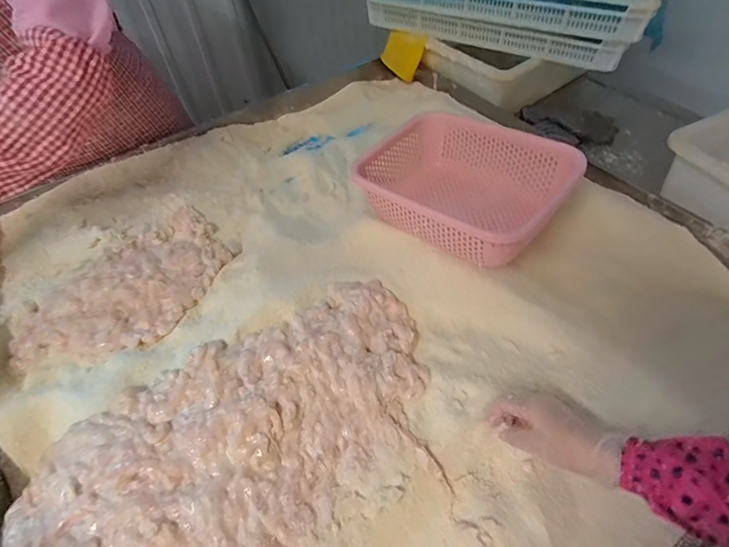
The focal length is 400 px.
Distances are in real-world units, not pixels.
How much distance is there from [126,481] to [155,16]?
1455 mm

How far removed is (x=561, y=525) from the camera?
0.426 meters

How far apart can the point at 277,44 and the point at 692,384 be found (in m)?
2.297

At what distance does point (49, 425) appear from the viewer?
0.509 metres

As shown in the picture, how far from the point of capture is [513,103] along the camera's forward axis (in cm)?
97.3

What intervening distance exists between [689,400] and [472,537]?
1.174 feet

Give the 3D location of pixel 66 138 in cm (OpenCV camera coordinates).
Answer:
(-42.1, -19.2, 56.6)

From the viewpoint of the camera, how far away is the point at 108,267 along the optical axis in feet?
2.107

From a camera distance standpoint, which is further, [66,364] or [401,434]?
[66,364]

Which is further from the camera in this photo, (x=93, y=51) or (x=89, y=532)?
(x=93, y=51)

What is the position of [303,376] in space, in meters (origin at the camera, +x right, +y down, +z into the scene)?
(-0.079, 0.134, 0.520)

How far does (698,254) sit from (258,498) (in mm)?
767

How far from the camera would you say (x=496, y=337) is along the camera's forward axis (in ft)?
1.998

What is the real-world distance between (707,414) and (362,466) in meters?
0.439

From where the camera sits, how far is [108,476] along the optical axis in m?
0.439

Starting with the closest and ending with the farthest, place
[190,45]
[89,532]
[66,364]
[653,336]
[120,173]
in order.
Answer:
1. [89,532]
2. [66,364]
3. [653,336]
4. [120,173]
5. [190,45]

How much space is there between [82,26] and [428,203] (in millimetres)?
578

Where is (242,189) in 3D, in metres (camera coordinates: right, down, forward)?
(-0.251, -0.173, 0.821)

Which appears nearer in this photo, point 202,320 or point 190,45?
point 202,320

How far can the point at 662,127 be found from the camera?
1033mm

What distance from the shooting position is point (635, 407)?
520 millimetres

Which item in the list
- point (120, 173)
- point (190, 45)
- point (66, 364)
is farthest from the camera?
point (190, 45)

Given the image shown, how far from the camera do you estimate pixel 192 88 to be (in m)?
1.515
